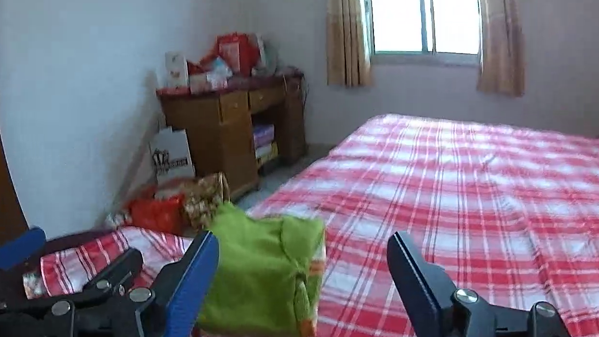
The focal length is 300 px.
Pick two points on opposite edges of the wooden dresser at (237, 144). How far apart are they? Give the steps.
Physical size ≈ 74.3 cm
Edge pixels: (229, 85), (245, 192)
Size in pixels = √((245 − 229)² + (192 − 85)²) = 108 px
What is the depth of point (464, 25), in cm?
197.0
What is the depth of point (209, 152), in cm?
187.3
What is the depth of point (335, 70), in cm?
239.7
